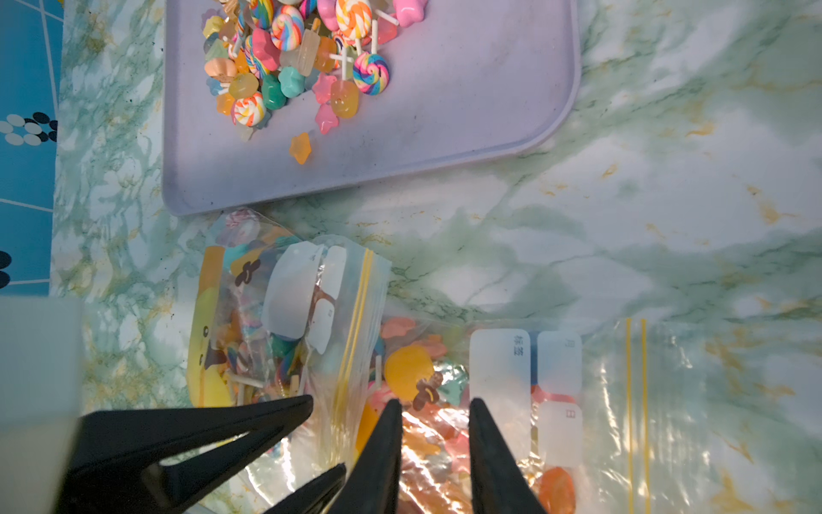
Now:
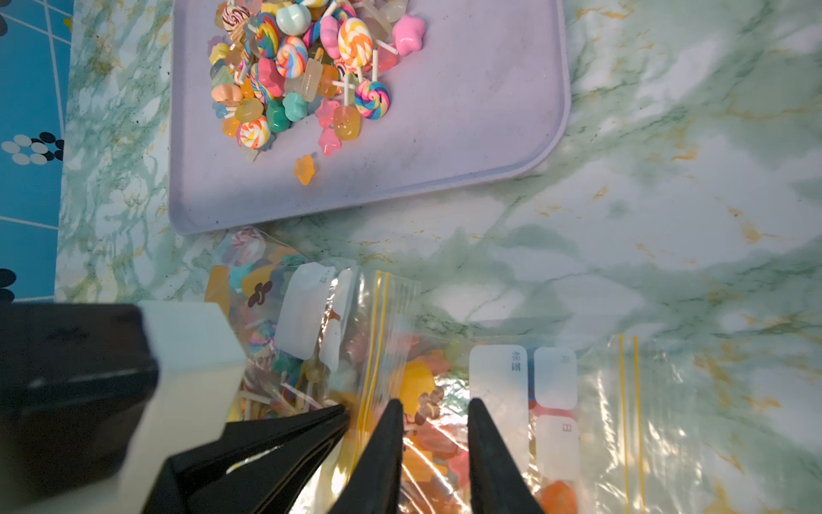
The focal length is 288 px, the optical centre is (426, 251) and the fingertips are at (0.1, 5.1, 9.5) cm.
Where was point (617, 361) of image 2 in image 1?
[623, 346]
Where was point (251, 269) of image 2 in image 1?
[245, 250]
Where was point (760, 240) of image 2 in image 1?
[779, 220]
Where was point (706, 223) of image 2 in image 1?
[721, 202]
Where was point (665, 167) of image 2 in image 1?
[679, 143]
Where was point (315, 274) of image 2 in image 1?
[305, 253]
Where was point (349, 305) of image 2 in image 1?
[342, 285]
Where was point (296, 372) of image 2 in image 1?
[289, 355]
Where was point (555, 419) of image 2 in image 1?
[558, 405]
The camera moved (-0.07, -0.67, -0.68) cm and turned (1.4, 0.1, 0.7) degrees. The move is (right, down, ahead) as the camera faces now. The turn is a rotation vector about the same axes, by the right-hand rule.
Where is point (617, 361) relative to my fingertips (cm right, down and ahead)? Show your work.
In image 1: (623, 346)
Lens distortion: small, but non-square pixels can throw off triangulation
Depth by eye ~ 13.9 cm
Right of the camera ~ 9.2 cm
Down from the camera ~ 5.0 cm
Offset = (right, down, depth) - fingertips = (9.2, 5.0, 13.9) - (0.1, 5.1, 9.5) = (9.1, -0.1, 4.4) cm
Would closing now pinch that exact spot? no
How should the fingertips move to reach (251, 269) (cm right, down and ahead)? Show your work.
In image 1: (245, 250)
Lens distortion: small, but non-square pixels can throw off triangulation
Depth by eye ~ 21.1 cm
Right of the camera = (x - centre x) * depth / focal length = (251 - 426) * 21.1 / 288 = -12.8 cm
Down from the camera = (y - centre y) * depth / focal length = (269 - 251) * 21.1 / 288 = 1.3 cm
Offset = (right, down, depth) - fingertips = (-12.8, 1.3, 21.1) - (0.1, 5.1, 9.5) = (-12.9, -3.8, 11.6) cm
Would closing now pinch that exact spot? no
